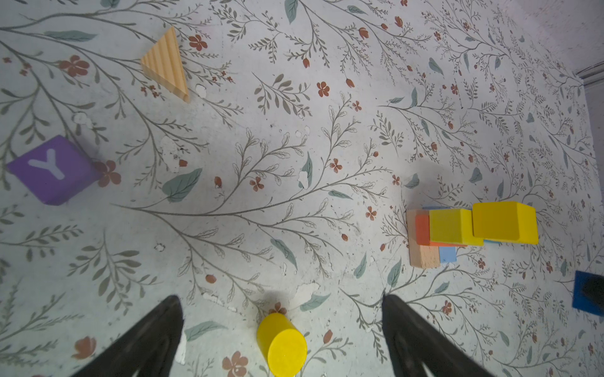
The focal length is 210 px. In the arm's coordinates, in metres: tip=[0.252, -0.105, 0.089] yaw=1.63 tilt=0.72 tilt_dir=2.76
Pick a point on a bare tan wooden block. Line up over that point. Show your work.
Bare tan wooden block: pixel (160, 62)
Spot straight below the gripper: (245, 270)
Offset right in the image ≈ -0.071 m
Offset up in the image ≈ 0.149 m
Image right, in the arm's axes = (cos(yaw), sin(yaw)) = (cos(1.63), sin(1.63)) = (-0.059, 0.998)
Image up, in the arm's axes = (-sin(yaw), cos(yaw)) = (-0.998, -0.059)
Move = offset right × image right + offset up × image up = -0.071 × (-0.059, 0.998) + 0.149 × (-0.998, -0.059) = (-0.145, -0.080) m
Target = tip + move = (0.252, -0.105) + (-0.145, -0.080) = (0.107, -0.185) m
Distance to move = √((-0.145)² + (-0.080)²) = 0.166 m
Lined up already (within 0.02 m)? 0.166 ≥ 0.02, so no
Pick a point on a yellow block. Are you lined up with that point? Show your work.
Yellow block: pixel (504, 220)
Spot straight below the gripper: (245, 270)
Offset right in the image ≈ 0.196 m
Offset up in the image ≈ 0.036 m
Image right, in the arm's axes = (cos(yaw), sin(yaw)) = (cos(1.63), sin(1.63)) = (-0.059, 0.998)
Image up, in the arm's axes = (-sin(yaw), cos(yaw)) = (-0.998, -0.059)
Move = offset right × image right + offset up × image up = 0.196 × (-0.059, 0.998) + 0.036 × (-0.998, -0.059) = (-0.047, 0.193) m
Target = tip + move = (0.252, -0.105) + (-0.047, 0.193) = (0.205, 0.088) m
Distance to move = √((-0.047)² + 0.193²) = 0.199 m
Lined up (within 0.02 m)? 0.199 ≥ 0.02, so no
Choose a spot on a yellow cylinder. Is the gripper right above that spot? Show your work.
Yellow cylinder: pixel (282, 342)
Spot straight below the gripper: (245, 270)
Offset right in the image ≈ 0.022 m
Offset up in the image ≈ -0.041 m
Image right, in the arm's axes = (cos(yaw), sin(yaw)) = (cos(1.63), sin(1.63)) = (-0.059, 0.998)
Image up, in the arm's axes = (-sin(yaw), cos(yaw)) = (-0.998, -0.059)
Move = offset right × image right + offset up × image up = 0.022 × (-0.059, 0.998) + (-0.041) × (-0.998, -0.059) = (0.040, 0.024) m
Target = tip + move = (0.252, -0.105) + (0.040, 0.024) = (0.292, -0.081) m
Distance to move = √(0.040² + 0.024²) = 0.047 m
Lined up (within 0.02 m)? 0.047 ≥ 0.02, so no
